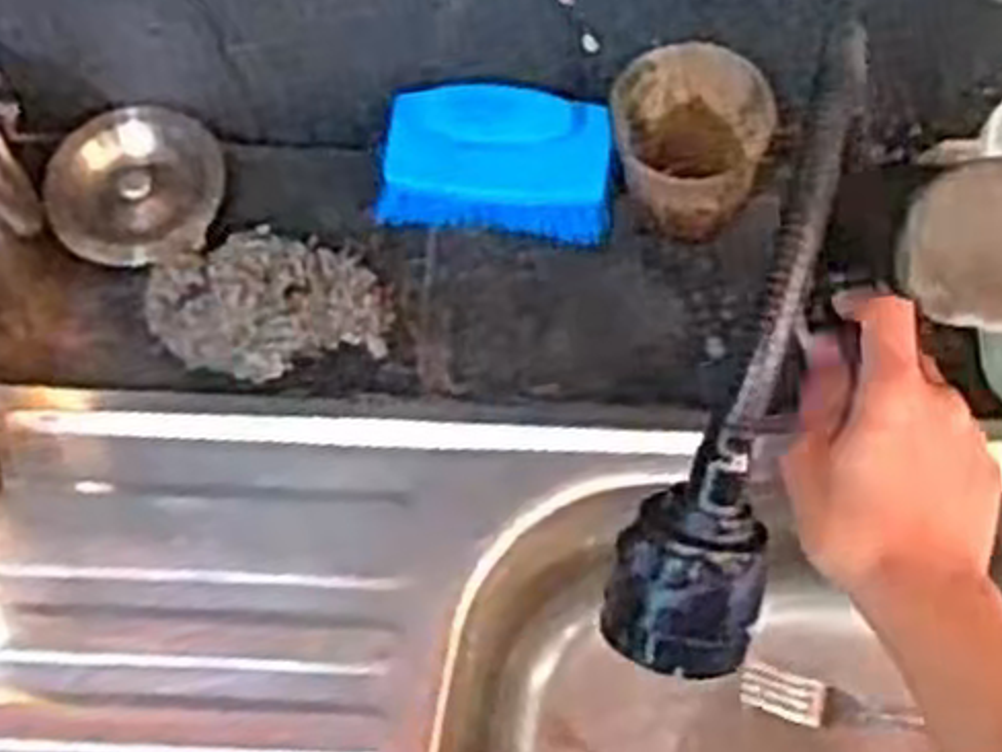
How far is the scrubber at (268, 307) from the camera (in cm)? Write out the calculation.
Endpoints: (149, 335), (382, 280)
True size: about 11.2 cm
Size in pixels = sqrt((382 - 149)^2 + (335 - 280)^2) = 239 px
Focal length: about 1560 px
Depth = focal length * true size / size in pixels = 1560 * 11.2 / 239 = 73.1 cm
